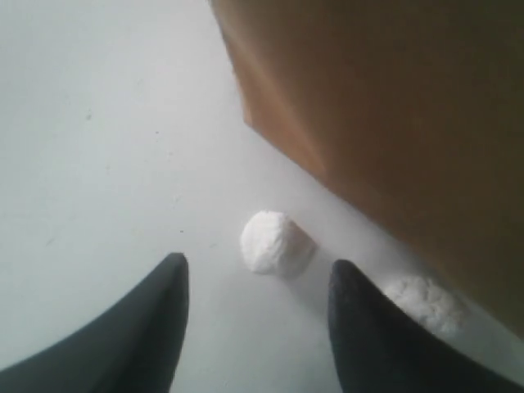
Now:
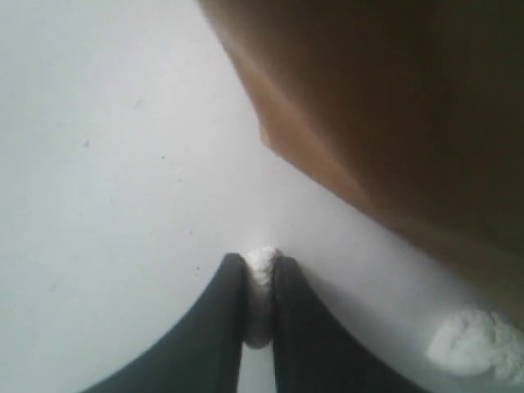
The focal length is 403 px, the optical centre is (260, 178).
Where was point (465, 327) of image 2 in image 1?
[404, 287]
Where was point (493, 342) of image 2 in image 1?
[425, 299]
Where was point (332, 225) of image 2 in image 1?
[300, 199]
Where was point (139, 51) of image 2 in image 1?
[142, 41]
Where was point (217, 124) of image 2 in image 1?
[207, 108]
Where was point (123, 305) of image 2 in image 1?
[112, 262]
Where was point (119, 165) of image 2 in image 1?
[118, 138]
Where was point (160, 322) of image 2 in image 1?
[145, 277]
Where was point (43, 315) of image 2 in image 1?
[38, 268]
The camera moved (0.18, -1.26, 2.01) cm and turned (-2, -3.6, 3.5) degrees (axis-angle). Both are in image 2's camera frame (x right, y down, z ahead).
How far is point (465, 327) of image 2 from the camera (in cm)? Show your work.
In image 1: (404, 287)
Lens distortion: small
Without the rotation = (404, 287) rotated by (2, 3.6, -3.5) degrees = (438, 265)
Disparity in y = 265 - 327 = -62 px
Pixels from centre = 265 - 178 = 87 px
Depth = (focal length × move down - pixels from centre × move ahead) / disparity = (403 × (-1.26) - 87 × 2.01) / (-62) = (-507.78 - 174.87) / (-62) = -682.65 / (-62) = 11.0 cm
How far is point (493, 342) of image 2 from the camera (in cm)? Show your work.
In image 1: (425, 299)
Lens distortion: small
Without the rotation = (425, 299) rotated by (2, 3.6, -3.5) degrees = (461, 276)
Disparity in y = 276 - 342 = -66 px
Pixels from centre = 276 - 178 = 98 px
Depth = (focal length × move down - pixels from centre × move ahead) / disparity = (403 × (-1.26) - 98 × 2.01) / (-66) = (-507.78 - 196.98) / (-66) = -704.76 / (-66) = 10.7 cm
